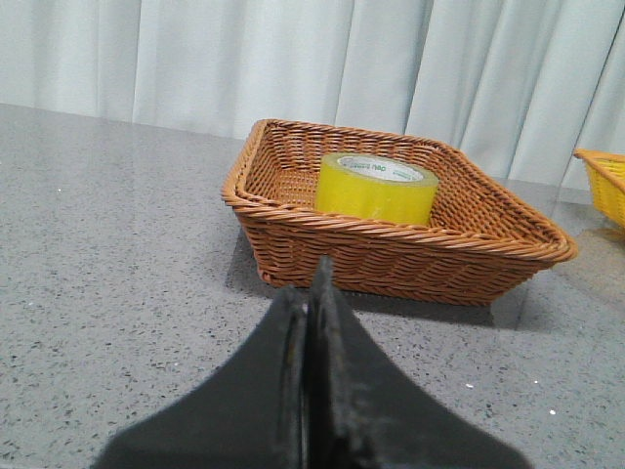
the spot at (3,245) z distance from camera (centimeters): 33.6
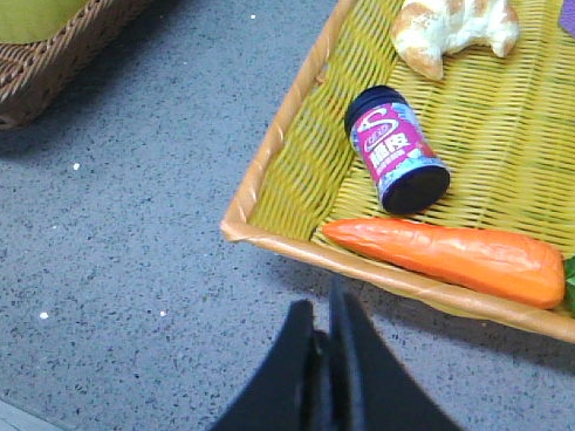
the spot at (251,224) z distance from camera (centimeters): 32.2
